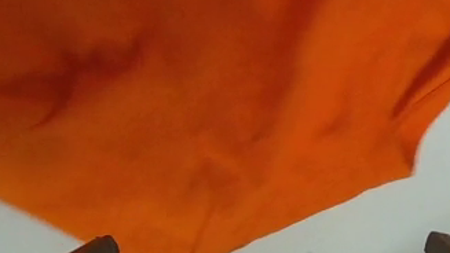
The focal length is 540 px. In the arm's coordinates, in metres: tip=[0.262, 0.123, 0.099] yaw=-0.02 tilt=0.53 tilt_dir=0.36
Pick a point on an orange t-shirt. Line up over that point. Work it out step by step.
Orange t-shirt: at (178, 28)
Where the gripper would land: (179, 124)
Error right in the image ≈ 0.006 m
Error up in the image ≈ 0.032 m
Image right, in the arm's axes = (cos(yaw), sin(yaw)) = (cos(-0.02), sin(-0.02)) = (1.000, -0.020)
Image up, in the arm's axes = (-sin(yaw), cos(yaw)) = (0.020, 1.000)
Move = error right * image right + error up * image up = 0.006 * (1.000, -0.020) + 0.032 * (0.020, 1.000) = (0.007, 0.032) m
Target = tip + move = (0.262, 0.123) + (0.007, 0.032) = (0.269, 0.155) m
Distance to move = sqrt(0.007^2 + 0.032^2) = 0.033 m
Lined up before moving (within 0.02 m)? 0.033 >= 0.02, so no
